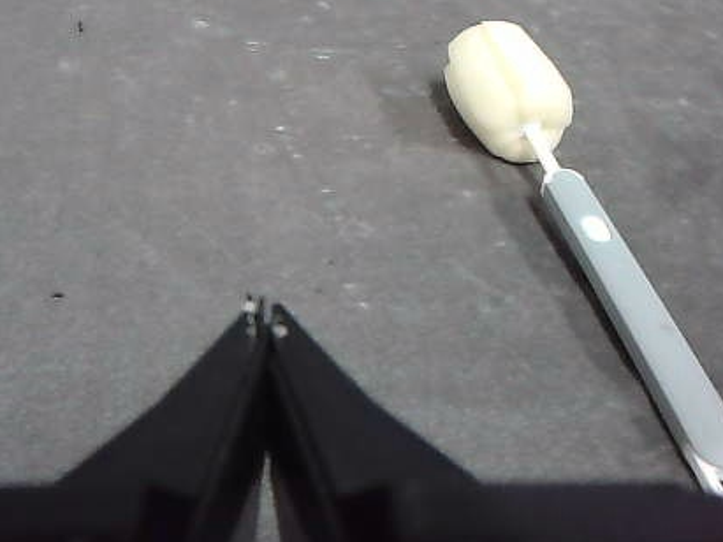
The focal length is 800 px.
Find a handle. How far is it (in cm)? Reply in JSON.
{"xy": [715, 446], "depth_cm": 25.7}
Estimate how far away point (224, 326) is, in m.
0.29
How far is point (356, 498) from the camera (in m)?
0.07
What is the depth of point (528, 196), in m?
0.39
